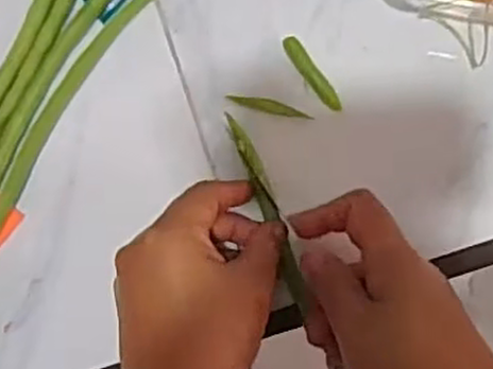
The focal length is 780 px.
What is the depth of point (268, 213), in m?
0.398
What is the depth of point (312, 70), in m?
0.406
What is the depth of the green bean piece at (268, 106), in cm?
41.2
